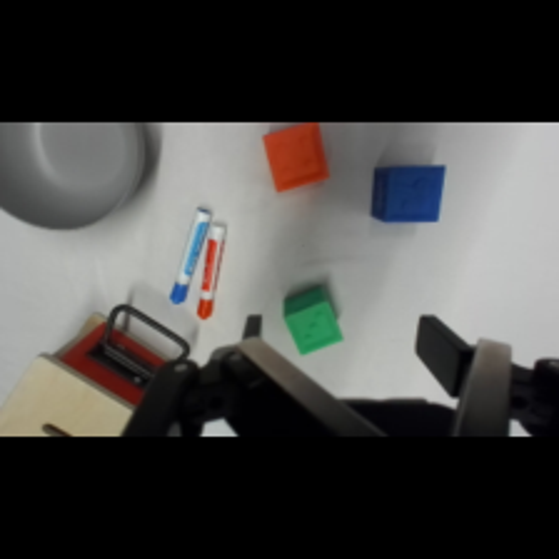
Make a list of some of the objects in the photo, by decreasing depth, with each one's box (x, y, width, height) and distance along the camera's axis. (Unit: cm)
- red marker: [197, 225, 30, 94], 35.0 cm
- blue marker: [170, 210, 42, 94], 34.3 cm
- green cube: [284, 287, 58, 67], 34.2 cm
- gray bowl: [0, 122, 145, 108], 34.0 cm
- blue cube: [372, 167, 75, 55], 30.0 cm
- orange cube: [265, 122, 64, 70], 29.4 cm

